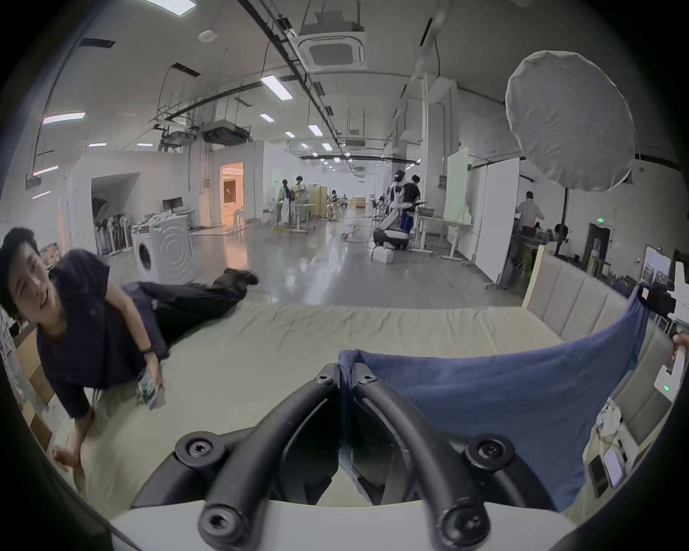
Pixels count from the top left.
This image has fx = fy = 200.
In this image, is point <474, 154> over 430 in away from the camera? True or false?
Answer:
false
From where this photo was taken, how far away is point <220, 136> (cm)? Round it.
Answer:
464 cm
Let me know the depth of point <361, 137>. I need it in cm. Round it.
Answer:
645 cm
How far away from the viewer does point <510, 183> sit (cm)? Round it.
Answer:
192 cm
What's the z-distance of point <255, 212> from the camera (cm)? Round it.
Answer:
632 cm
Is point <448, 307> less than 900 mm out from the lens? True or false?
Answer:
false
